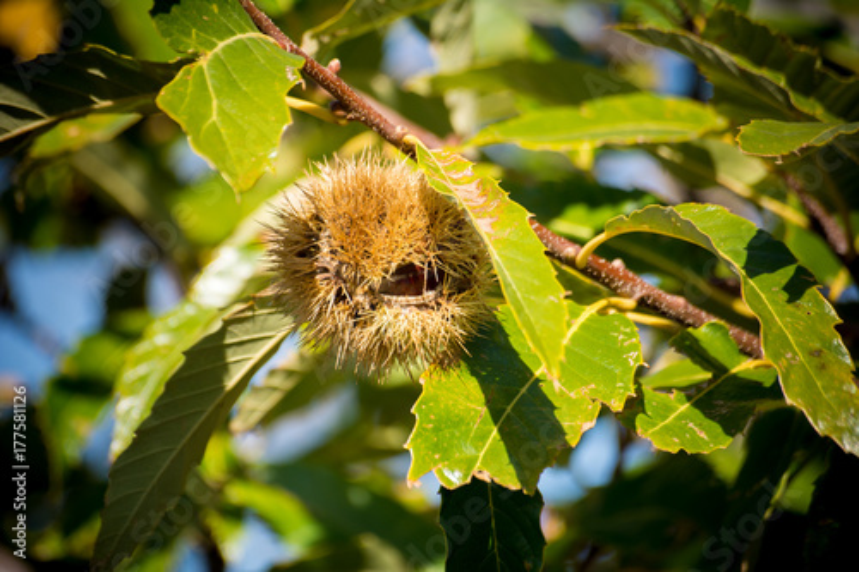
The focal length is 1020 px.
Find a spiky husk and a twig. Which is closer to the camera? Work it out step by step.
Spiky husk: at (380, 265), depth ≈ 27.1 cm
Twig: at (639, 289), depth ≈ 29.9 cm
Depths: 27.1 < 29.9
Closer to the camera: spiky husk
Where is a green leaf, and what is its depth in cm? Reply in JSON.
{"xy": [182, 428], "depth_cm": 31.4}
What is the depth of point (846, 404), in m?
0.271
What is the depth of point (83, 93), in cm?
29.7
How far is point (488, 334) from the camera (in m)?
0.288
